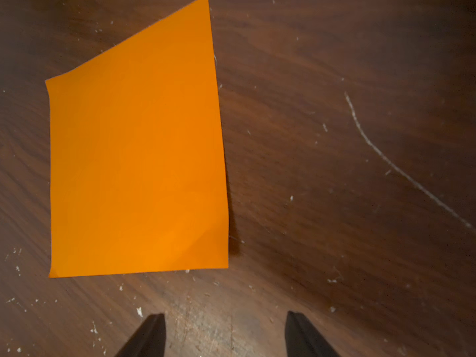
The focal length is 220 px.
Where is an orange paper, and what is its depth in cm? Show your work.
Pixel: (140, 201)
Edges: (127, 39), (140, 272)
Span in pixels = sqrt((140 - 127)^2 + (272 - 39)^2) = 233 px
Actual span: about 19.8 cm
Depth = focal length * actual span / span in pixels = 220 * 19.8 / 233 = 18.7 cm
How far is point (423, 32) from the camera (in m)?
0.120
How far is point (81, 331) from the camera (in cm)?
19.4
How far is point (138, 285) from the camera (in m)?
0.176
